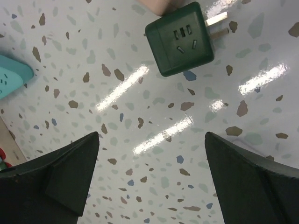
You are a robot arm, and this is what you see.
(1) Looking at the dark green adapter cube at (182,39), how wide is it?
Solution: About 2.2 in
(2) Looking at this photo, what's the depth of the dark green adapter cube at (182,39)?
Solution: About 6.8 in
